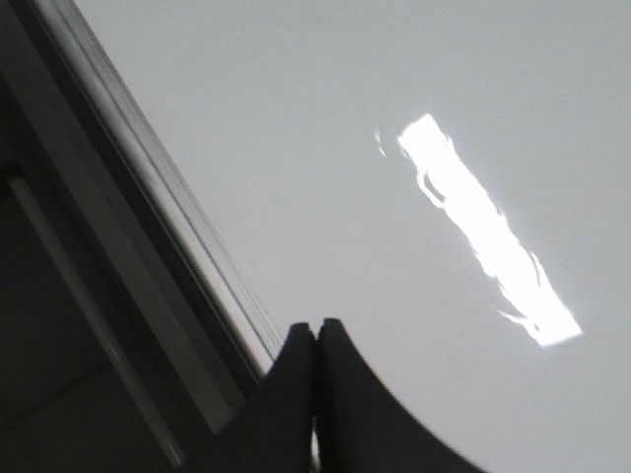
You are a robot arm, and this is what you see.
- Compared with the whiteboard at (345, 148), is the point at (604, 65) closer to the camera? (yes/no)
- No.
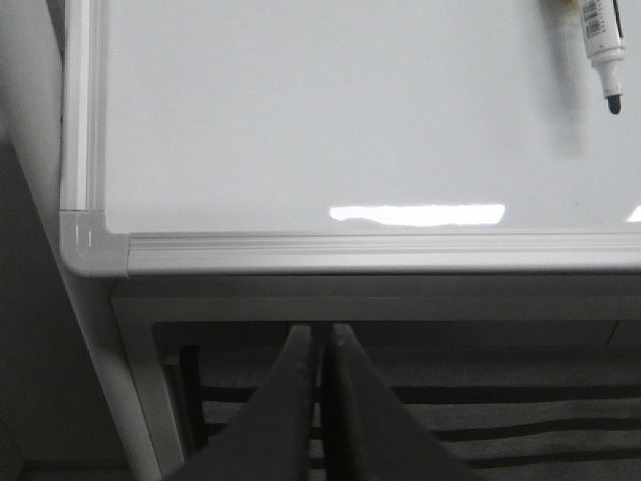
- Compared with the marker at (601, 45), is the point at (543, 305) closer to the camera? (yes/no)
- No.
